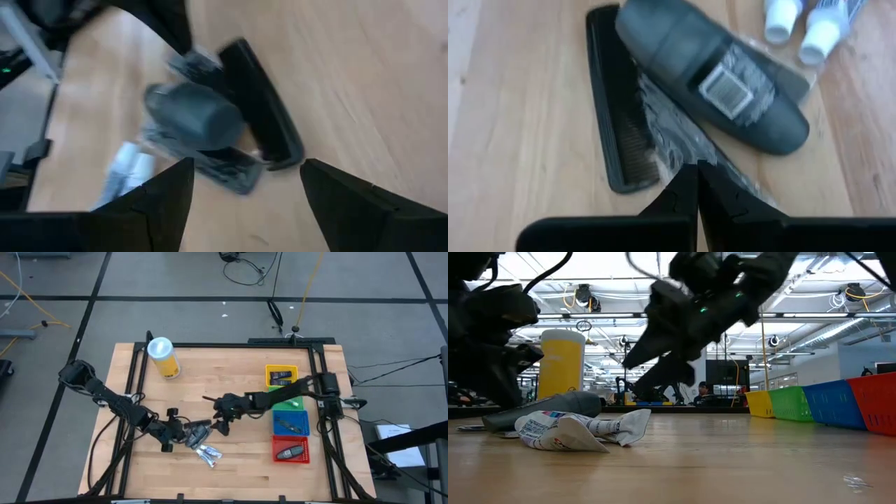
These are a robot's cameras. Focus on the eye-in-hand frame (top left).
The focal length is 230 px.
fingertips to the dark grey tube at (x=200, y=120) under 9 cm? Yep.
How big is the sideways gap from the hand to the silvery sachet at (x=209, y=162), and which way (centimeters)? 2.2 to the left
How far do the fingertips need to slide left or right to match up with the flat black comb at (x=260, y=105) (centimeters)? 1.6 to the right
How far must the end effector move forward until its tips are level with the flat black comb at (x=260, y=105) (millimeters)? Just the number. 67
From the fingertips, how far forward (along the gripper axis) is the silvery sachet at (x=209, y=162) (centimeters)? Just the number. 5.7
